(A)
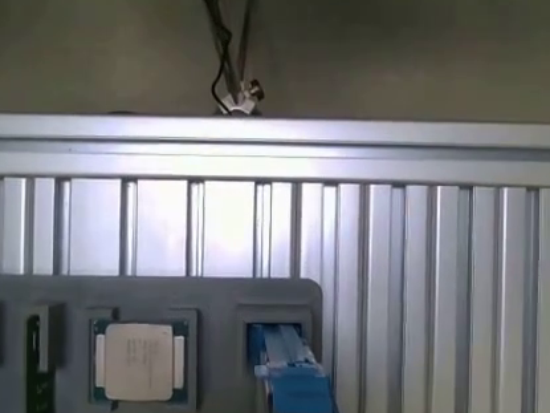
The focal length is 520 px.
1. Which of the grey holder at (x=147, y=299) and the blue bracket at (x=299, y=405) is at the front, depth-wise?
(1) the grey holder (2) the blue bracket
2
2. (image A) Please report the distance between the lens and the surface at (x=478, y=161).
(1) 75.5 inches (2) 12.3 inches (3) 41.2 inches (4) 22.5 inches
2
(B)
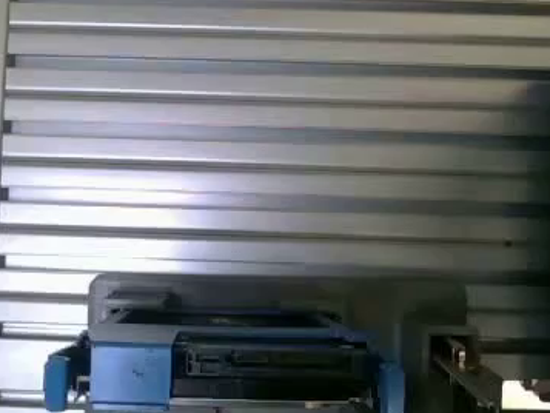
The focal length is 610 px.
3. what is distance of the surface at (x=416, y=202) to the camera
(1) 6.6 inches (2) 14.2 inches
2
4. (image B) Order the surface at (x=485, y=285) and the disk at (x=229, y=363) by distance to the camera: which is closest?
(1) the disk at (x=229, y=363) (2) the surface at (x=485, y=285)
1
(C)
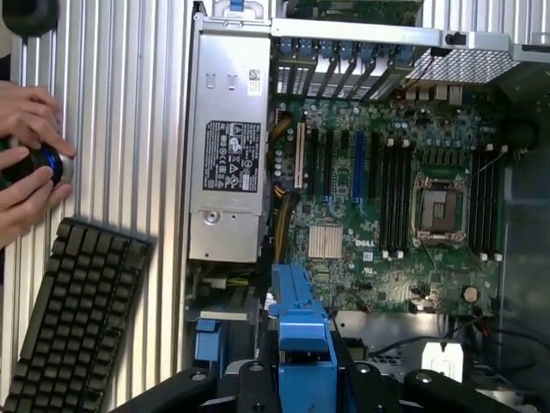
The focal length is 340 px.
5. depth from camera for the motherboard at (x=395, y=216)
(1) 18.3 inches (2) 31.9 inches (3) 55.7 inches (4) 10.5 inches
1
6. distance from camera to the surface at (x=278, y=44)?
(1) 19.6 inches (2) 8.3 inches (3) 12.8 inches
3
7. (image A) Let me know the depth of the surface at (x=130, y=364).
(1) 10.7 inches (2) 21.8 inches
1
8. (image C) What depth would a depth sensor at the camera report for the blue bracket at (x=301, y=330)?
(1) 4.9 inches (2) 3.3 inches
1
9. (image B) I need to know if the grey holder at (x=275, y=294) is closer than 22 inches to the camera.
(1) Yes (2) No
1
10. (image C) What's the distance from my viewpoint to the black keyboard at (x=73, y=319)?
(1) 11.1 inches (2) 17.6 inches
2
